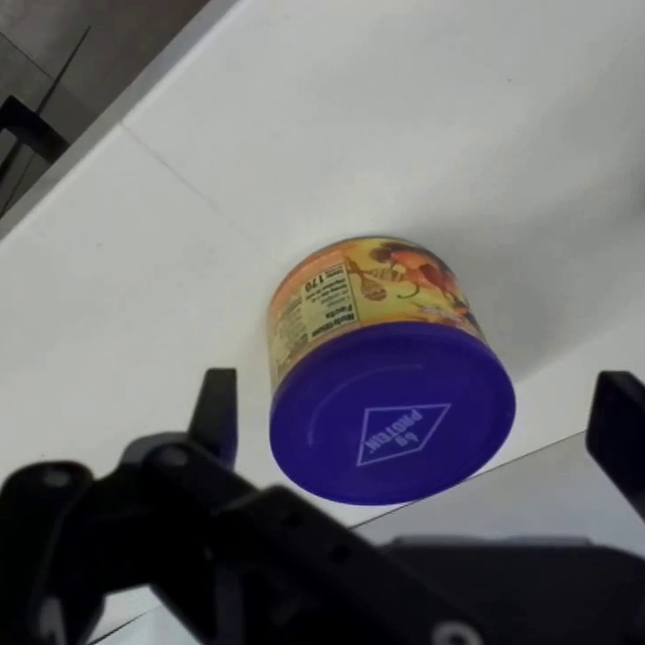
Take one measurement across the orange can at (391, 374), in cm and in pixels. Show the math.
True size ≈ 10.4 cm
Opposite edges: (388, 236), (395, 503)
Size in the image = √((395 - 388)² + (503 - 236)²) = 267 px
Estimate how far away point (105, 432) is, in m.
0.31
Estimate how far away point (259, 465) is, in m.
0.34
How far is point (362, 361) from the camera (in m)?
0.21
